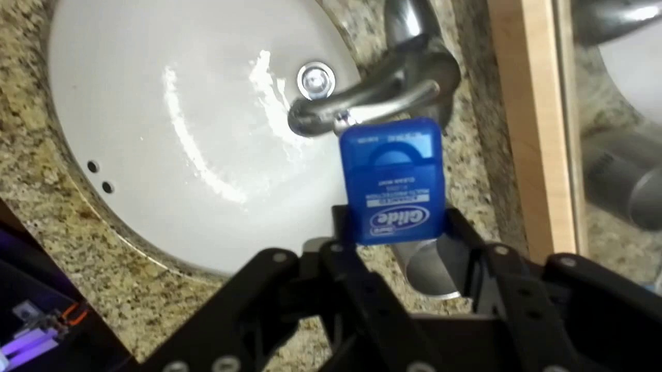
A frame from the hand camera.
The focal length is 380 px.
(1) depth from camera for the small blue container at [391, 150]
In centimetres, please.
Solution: 14.3 centimetres.
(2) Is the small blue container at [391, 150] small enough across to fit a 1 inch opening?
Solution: No.
